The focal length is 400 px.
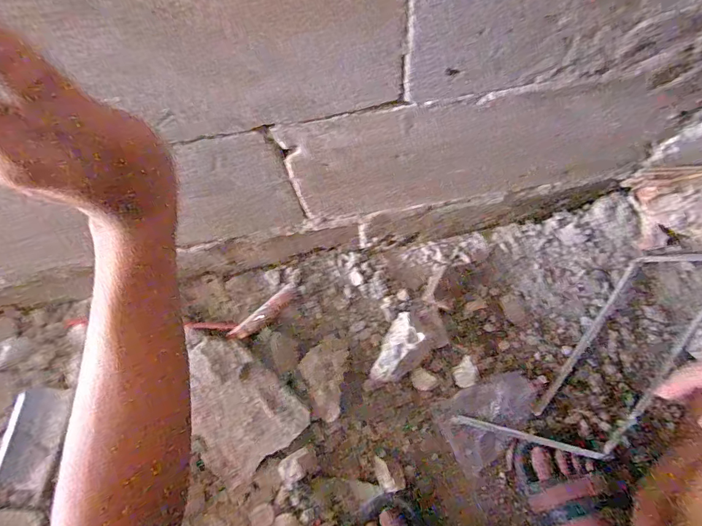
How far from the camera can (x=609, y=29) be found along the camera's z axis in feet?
1.04

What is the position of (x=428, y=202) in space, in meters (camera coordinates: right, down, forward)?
(0.107, -0.083, 0.546)

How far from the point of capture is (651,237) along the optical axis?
628 millimetres

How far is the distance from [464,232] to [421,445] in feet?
1.14

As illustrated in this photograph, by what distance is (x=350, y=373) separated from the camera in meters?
0.63

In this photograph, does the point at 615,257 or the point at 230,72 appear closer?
the point at 230,72

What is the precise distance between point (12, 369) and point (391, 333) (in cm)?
59.0

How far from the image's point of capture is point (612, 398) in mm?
576

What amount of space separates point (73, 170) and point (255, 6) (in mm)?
152

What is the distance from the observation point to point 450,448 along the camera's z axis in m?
0.60

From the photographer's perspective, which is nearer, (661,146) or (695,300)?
(661,146)

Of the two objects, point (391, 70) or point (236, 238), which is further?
point (236, 238)

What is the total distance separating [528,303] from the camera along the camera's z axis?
2.133 ft

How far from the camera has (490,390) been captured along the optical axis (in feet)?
2.02

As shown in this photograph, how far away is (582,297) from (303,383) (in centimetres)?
46.9

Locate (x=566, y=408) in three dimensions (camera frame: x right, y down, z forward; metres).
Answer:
(0.330, 0.222, 0.589)

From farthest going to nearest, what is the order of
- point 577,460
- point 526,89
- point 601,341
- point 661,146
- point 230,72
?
1. point 601,341
2. point 577,460
3. point 661,146
4. point 526,89
5. point 230,72

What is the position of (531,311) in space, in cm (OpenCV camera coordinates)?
(30.0, 8.1, 64.6)

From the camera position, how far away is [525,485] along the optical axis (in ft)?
1.85

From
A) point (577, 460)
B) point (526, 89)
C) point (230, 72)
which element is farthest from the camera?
point (577, 460)

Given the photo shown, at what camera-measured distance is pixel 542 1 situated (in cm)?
28.5

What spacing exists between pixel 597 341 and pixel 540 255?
0.535ft

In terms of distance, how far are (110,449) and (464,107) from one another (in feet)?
1.26
